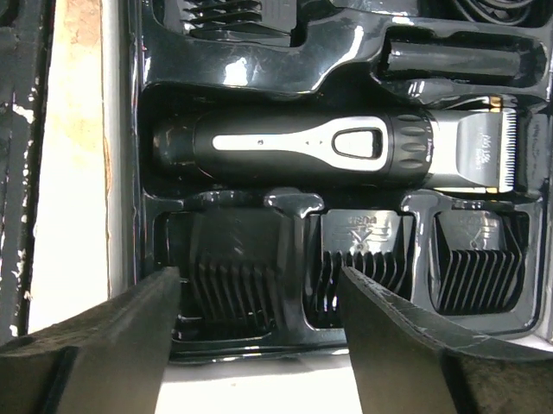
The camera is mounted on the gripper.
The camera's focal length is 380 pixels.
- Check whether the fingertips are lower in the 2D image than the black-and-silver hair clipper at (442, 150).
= yes
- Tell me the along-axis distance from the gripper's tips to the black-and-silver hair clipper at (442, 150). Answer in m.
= 0.056
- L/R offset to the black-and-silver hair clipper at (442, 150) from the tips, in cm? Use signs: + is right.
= 8.5
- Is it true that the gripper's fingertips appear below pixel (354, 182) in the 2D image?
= yes
